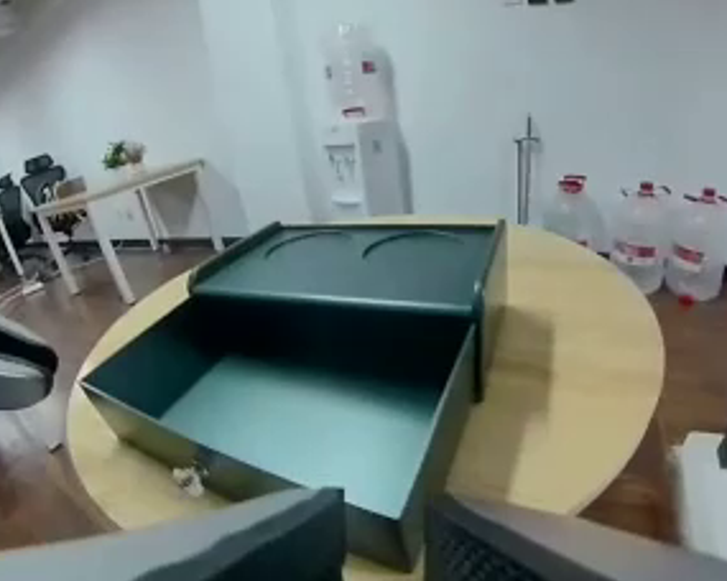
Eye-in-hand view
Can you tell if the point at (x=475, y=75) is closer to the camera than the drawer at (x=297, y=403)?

No.

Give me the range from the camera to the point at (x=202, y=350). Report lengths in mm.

About 312 millimeters.

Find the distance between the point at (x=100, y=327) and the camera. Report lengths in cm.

Somewhere near 201.7 centimeters.

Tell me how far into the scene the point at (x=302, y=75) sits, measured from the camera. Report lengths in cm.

190.2 centimeters from the camera.

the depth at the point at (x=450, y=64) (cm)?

Its depth is about 163.8 centimeters.

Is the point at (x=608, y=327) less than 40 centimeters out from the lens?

Yes.

